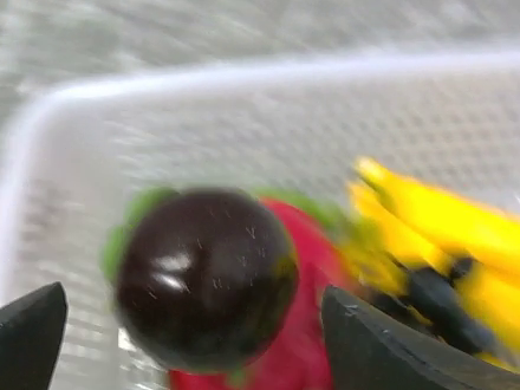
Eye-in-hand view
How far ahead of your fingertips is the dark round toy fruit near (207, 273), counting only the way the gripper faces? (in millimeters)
15 mm
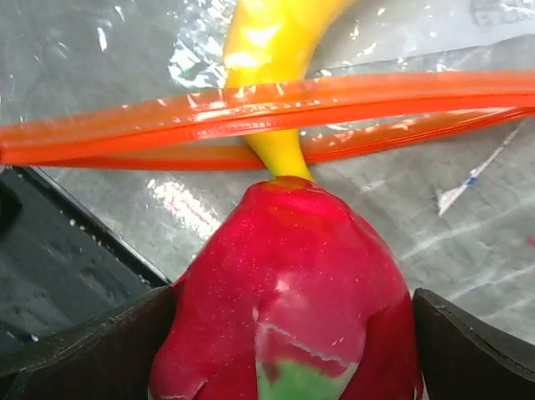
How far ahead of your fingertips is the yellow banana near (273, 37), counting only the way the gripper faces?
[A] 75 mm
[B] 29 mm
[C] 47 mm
A
